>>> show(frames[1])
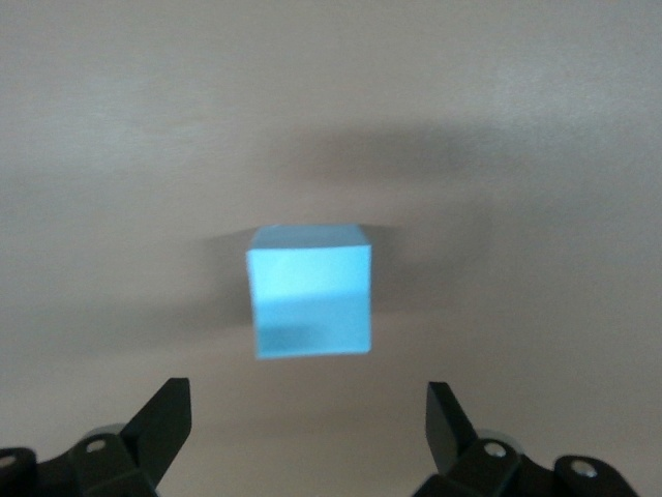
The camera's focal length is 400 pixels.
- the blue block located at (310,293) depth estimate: 20.9 centimeters
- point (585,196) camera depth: 26.9 centimeters
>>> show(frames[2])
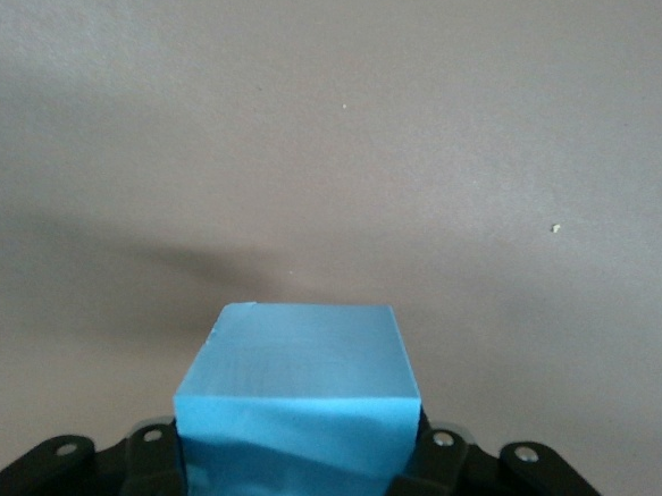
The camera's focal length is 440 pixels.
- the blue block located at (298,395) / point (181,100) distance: 17.3 centimeters
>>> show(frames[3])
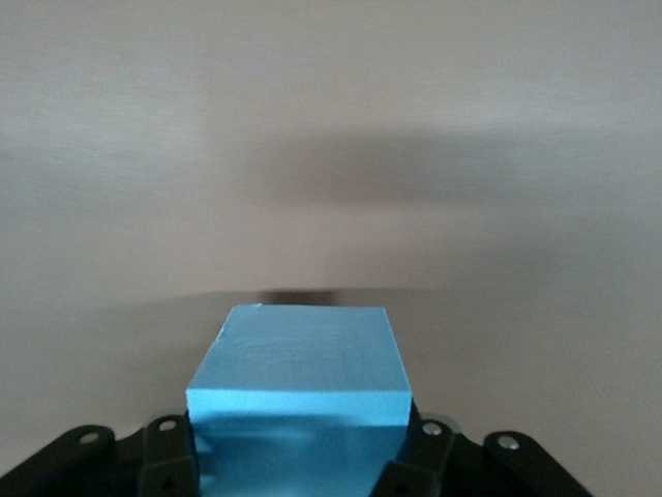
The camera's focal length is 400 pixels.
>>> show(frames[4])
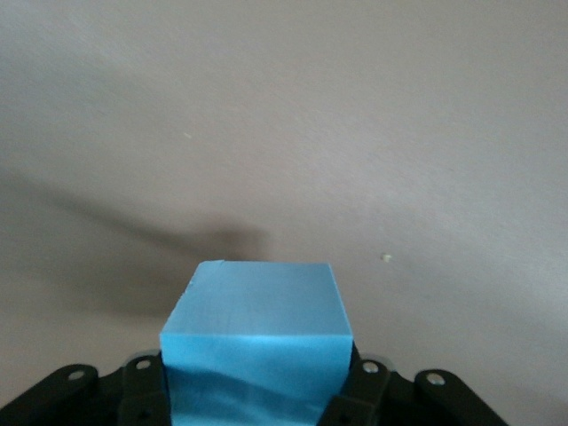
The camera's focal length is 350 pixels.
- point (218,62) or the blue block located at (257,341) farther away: point (218,62)
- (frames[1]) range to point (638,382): 31.0 centimeters
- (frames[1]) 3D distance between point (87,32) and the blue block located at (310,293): 18.8 centimeters
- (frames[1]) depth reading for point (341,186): 25.3 centimeters
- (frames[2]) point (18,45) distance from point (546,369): 34.3 centimeters
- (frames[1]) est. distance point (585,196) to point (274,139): 21.1 centimeters
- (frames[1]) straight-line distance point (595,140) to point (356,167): 15.9 centimeters
